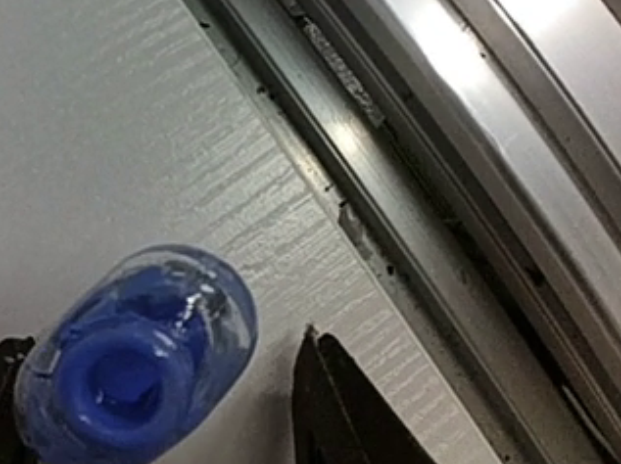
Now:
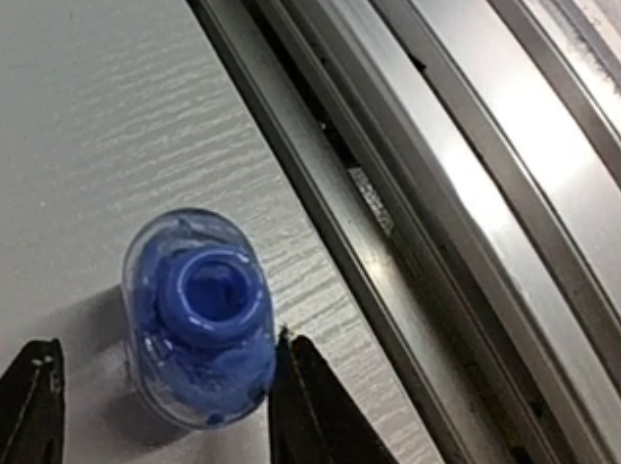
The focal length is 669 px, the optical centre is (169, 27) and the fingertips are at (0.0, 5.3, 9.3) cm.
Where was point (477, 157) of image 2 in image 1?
out of view
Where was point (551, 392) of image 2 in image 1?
[550, 269]
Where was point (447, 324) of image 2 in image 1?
[426, 183]
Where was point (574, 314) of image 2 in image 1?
[566, 167]
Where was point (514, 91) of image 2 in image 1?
out of view
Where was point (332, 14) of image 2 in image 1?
out of view
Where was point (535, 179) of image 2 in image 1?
[507, 10]
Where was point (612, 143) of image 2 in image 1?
out of view
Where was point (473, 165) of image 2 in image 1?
[432, 3]
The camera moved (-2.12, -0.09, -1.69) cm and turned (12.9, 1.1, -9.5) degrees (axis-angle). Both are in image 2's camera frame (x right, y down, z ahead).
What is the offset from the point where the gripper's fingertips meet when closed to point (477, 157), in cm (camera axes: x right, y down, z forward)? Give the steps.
Match in image 1: out of view, so can't triangulate
Depth ≈ 12.8 cm
Right of the camera ≈ 6.4 cm
Down from the camera ≈ 2.7 cm
From the fingertips = (right, down, depth) - fingertips = (6.4, 2.7, 12.8) - (0.0, 5.3, 9.3) = (6.4, -2.6, 3.5) cm
Would the fingertips close on that exact spot? no
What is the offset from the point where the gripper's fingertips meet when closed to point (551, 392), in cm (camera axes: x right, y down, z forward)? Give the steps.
Match in image 1: (550, 269)
Lens distortion: too large to triangulate
Depth ≈ 10.4 cm
Right of the camera ≈ 7.6 cm
Down from the camera ≈ 7.2 cm
From the fingertips = (right, down, depth) - fingertips = (7.6, 7.2, 10.4) - (0.0, 5.3, 9.3) = (7.6, 1.9, 1.1) cm
Would the fingertips close on that exact spot? no
